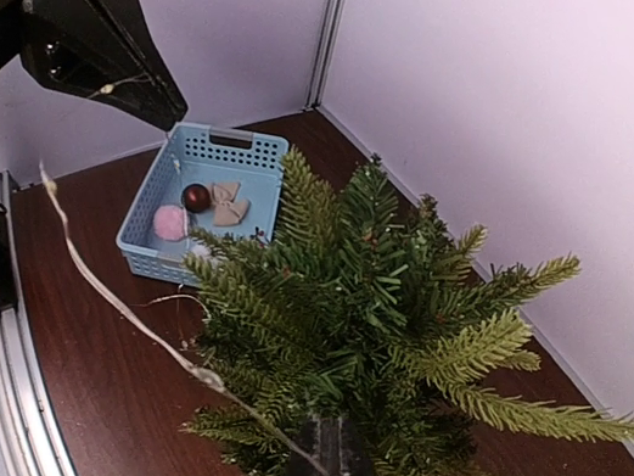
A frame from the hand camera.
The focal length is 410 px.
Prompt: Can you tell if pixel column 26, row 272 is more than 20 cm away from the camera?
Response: yes

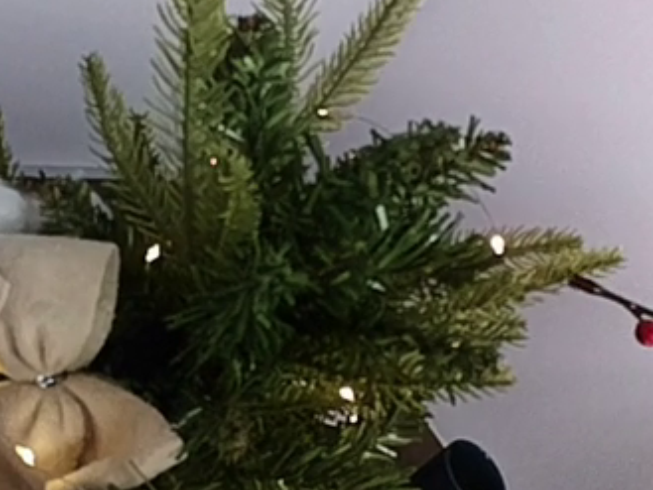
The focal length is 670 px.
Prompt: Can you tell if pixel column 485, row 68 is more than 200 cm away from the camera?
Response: no

